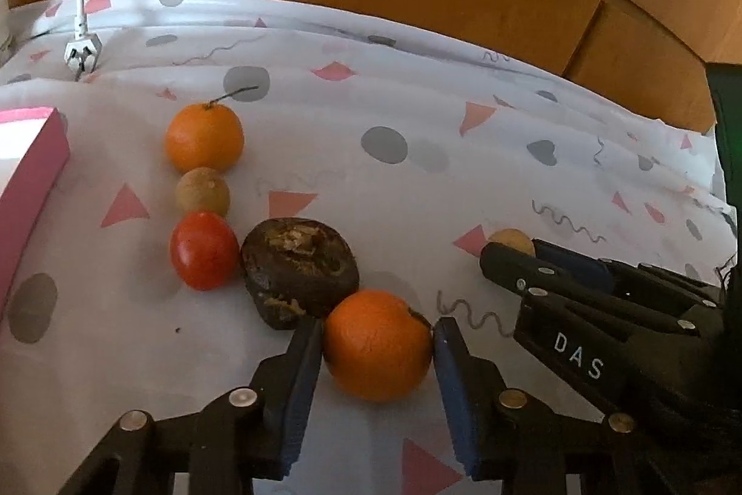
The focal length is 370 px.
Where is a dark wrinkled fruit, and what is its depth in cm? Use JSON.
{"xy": [297, 270], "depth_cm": 12.9}
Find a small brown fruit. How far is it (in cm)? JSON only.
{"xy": [203, 189], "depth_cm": 14.3}
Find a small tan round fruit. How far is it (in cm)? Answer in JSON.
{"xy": [509, 239], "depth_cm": 17.6}
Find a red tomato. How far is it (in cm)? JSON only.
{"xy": [203, 252], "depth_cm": 12.4}
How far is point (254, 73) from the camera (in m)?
0.216
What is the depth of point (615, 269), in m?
0.148
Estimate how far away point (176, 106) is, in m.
0.194
